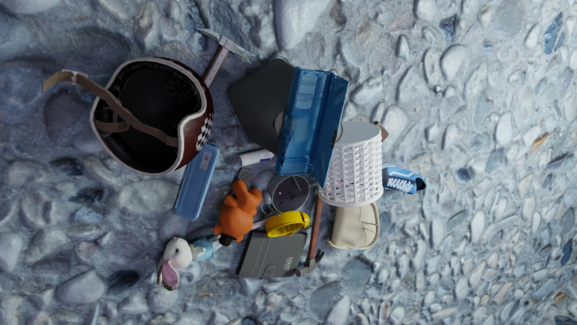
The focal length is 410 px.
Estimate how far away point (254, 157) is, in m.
1.097
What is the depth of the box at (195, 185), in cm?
106.3
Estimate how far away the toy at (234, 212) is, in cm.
111.1
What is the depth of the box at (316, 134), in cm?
84.3
